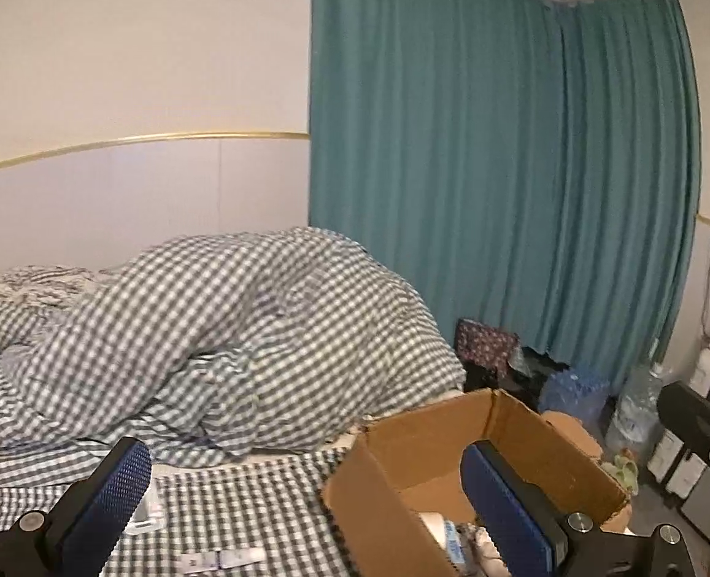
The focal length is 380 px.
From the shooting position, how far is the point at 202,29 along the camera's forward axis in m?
1.045

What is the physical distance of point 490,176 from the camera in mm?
1835

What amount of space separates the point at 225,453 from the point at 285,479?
0.111 m

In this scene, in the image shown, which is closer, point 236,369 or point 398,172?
point 236,369

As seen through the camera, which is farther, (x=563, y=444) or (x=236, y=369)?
(x=236, y=369)

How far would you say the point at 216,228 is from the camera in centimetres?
128.8

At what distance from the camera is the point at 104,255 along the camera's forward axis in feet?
3.668

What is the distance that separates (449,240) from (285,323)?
55.79 inches

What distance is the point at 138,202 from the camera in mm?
1134

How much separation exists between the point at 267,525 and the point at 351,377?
0.271m

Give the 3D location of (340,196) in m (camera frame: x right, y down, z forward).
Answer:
(-0.052, -0.376, 1.519)

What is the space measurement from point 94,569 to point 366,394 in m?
0.580

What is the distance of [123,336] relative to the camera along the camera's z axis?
0.445m

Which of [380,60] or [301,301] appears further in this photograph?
[380,60]

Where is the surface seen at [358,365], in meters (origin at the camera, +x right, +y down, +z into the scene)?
(0.006, 0.127, 0.620)

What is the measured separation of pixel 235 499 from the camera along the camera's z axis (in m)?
0.472

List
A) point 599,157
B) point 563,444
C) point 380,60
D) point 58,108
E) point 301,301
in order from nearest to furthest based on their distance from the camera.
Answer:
1. point 563,444
2. point 301,301
3. point 58,108
4. point 380,60
5. point 599,157

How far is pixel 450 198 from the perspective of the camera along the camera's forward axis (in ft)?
5.832

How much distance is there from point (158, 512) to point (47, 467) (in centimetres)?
21.3

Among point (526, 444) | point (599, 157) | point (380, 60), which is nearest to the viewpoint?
point (526, 444)

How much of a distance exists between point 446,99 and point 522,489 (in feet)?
6.013

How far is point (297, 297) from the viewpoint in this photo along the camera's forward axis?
0.647 metres

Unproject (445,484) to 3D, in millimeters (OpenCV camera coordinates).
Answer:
(150, 297, 519)
